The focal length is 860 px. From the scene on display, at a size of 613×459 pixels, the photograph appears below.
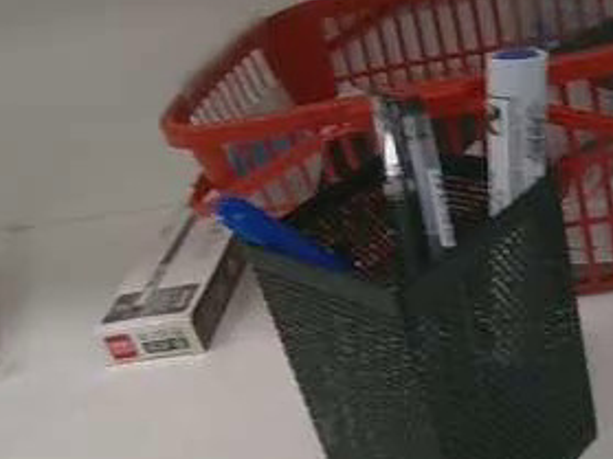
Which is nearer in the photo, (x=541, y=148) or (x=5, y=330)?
(x=541, y=148)

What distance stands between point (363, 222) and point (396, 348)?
7.8 centimetres

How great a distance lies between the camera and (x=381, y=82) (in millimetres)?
510

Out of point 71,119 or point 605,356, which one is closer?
point 605,356

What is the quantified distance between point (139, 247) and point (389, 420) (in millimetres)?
342

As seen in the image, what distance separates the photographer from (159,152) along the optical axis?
593 millimetres

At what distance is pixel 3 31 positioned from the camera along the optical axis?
0.58 meters

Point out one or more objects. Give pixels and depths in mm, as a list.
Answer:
- pen holder (433, 350): 234 mm

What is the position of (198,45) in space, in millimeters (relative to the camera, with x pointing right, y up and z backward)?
(-65, 111, -544)

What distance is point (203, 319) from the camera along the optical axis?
439 millimetres

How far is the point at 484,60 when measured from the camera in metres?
0.49

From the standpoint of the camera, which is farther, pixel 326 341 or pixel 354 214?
pixel 354 214

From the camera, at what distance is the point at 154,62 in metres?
0.56

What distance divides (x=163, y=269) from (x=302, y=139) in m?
0.16

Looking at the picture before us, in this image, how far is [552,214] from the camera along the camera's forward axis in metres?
0.26

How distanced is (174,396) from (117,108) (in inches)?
9.64

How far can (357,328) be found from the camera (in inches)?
9.66

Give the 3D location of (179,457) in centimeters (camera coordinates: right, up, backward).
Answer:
(-5.5, -9.9, -36.6)
